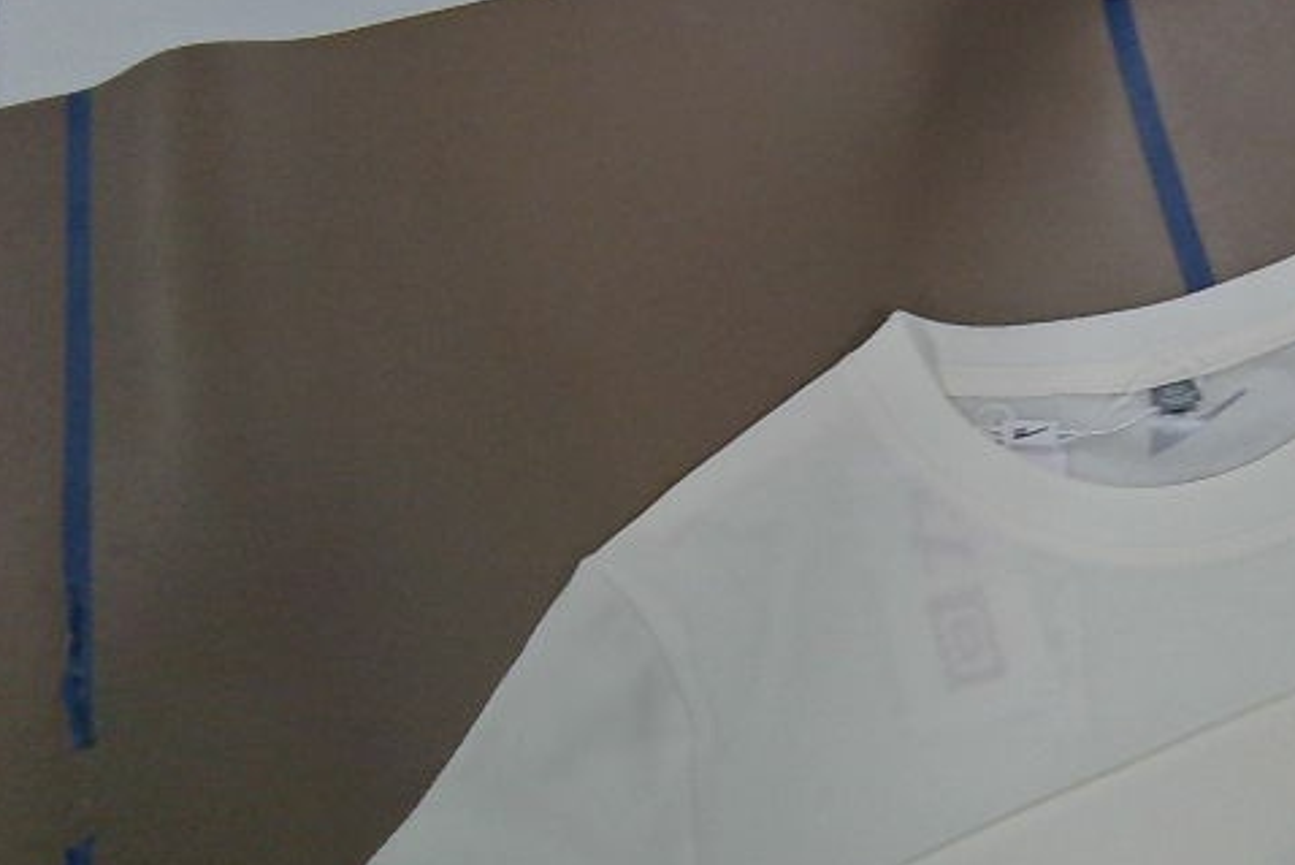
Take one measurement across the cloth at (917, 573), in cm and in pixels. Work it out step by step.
True size ~ 15.4 cm
Edges: (824, 374), (1026, 807)
Size in the image = sqrt((1026 - 824)**2 + (807 - 374)**2) = 478 px
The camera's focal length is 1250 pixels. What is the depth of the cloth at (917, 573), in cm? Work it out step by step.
Depth = focal length * true size / size in the image = 1250 * 15.4 / 478 = 40.3 cm
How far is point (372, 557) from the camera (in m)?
0.424
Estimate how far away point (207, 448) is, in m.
0.441
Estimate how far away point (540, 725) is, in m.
0.399
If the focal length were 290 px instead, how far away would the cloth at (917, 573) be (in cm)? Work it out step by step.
Depth = focal length * true size / size in the image = 290 * 15.4 / 478 = 9.3 cm
